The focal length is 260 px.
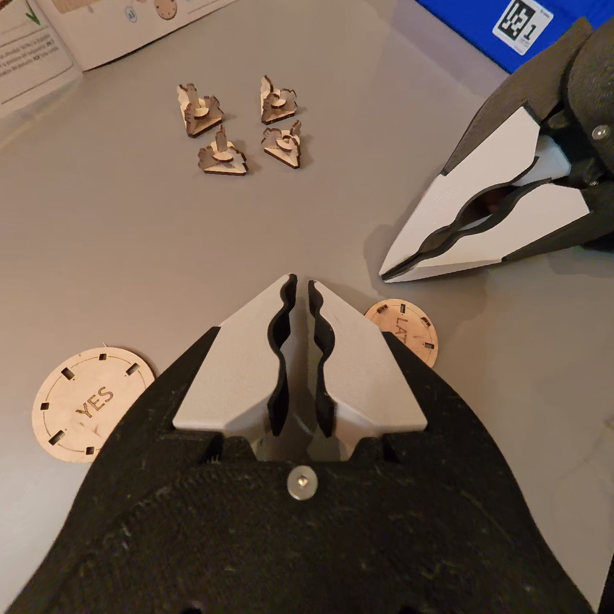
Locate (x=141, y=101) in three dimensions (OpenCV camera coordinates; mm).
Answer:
(-119, -148, 185)

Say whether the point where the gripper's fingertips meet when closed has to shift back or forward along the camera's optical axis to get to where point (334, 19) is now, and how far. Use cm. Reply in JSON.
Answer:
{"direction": "forward", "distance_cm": 9.9}

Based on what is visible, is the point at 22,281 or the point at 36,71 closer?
the point at 22,281

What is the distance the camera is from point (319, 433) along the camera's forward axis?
142 millimetres

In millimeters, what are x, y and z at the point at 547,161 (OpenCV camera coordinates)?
(130, -79, 139)

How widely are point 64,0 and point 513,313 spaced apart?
1.185 feet

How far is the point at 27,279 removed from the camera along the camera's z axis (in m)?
0.139

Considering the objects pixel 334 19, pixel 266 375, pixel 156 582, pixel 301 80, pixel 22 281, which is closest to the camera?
pixel 156 582

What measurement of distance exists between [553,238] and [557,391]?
0.110 meters

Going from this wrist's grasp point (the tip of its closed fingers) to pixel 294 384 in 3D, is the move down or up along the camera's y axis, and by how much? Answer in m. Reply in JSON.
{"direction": "down", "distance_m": 0.059}

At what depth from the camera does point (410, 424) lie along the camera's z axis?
0.065 m

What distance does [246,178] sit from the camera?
0.182 metres

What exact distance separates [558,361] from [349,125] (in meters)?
0.239

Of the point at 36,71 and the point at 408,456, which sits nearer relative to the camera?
the point at 408,456

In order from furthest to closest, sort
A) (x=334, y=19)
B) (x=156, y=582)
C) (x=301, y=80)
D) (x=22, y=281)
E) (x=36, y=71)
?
1. (x=334, y=19)
2. (x=301, y=80)
3. (x=36, y=71)
4. (x=22, y=281)
5. (x=156, y=582)

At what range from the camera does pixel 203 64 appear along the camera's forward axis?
20.6 cm

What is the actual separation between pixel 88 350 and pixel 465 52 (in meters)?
0.429

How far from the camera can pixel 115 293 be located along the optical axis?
5.71 inches

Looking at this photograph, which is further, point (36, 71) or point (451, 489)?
point (36, 71)

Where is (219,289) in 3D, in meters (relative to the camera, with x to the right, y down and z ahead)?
(-0.053, -0.011, 0.156)

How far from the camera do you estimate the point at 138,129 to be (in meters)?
0.179

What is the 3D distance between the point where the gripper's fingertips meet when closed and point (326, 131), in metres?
0.139

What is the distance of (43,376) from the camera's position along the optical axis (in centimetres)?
12.8

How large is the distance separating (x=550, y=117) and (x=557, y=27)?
22.2 centimetres

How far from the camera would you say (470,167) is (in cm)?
13.3

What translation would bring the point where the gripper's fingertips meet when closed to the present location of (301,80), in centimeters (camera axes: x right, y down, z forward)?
(-0.5, -17.9, 6.7)

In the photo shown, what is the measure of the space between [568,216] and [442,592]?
0.551ft
